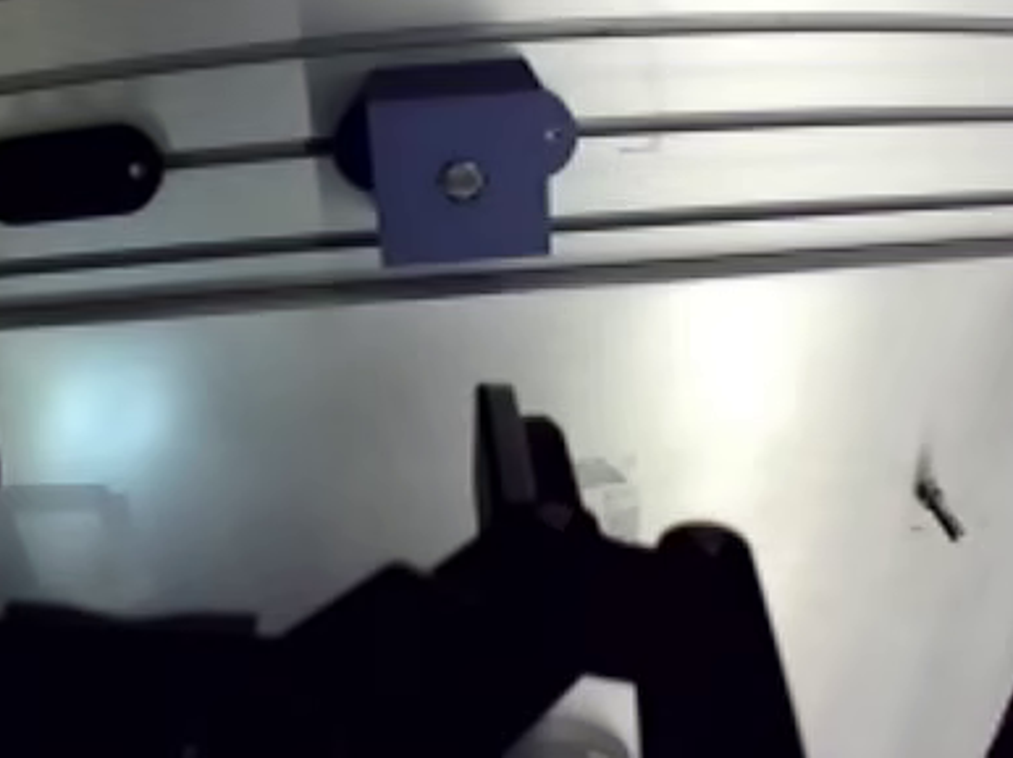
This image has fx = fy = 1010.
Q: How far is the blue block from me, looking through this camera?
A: 42.1 cm
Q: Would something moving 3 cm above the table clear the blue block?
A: Nope
